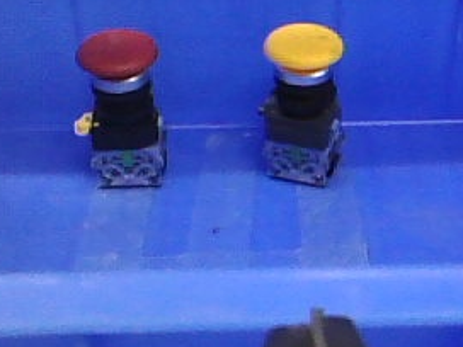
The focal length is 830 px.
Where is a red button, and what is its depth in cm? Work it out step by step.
Position in the image: (118, 53)
Endpoints: (77, 55), (159, 55)
Apparent size = 159 − 77 = 82 px
Physical size ≈ 3.7 cm
Distance = focal length × physical size / apparent size = 830 × 3.7 / 82 = 37.5 cm
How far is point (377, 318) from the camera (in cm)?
13.9
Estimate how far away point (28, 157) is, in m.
0.44
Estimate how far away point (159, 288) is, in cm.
14.2
